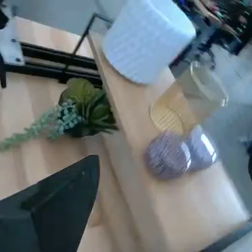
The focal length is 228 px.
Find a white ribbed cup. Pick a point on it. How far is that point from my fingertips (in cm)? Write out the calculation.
Where the fingertips would meet: pixel (176, 164), depth ~ 10.9 cm
White ribbed cup: pixel (144, 38), depth ~ 35.2 cm
Forward = object depth - fingertip depth = 35.2 - 10.9 = 24.3 cm
Right of the fingertips ~ -2.6 cm
Down from the fingertips ~ -15.4 cm
Straight-line distance = sqrt(forward**2 + right**2 + down**2) = sqrt(24.3**2 + (-2.6)**2 + (-15.4)**2) = 28.9 cm
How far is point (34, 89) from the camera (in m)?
0.445
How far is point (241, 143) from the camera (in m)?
2.936
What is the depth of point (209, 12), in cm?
286.4
